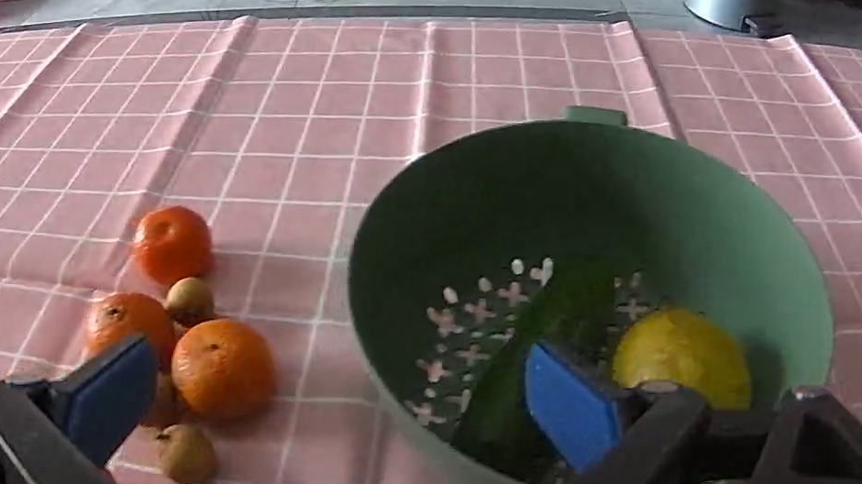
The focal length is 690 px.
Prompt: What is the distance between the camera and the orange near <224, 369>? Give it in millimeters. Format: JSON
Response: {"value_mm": 277}

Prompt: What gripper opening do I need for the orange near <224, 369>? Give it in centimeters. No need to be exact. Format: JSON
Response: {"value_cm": 4}

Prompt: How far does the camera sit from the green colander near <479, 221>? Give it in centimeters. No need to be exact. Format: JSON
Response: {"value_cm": 33}

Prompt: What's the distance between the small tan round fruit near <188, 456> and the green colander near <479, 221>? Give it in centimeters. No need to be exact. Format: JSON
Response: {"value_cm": 17}

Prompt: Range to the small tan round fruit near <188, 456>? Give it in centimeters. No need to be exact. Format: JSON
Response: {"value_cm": 26}

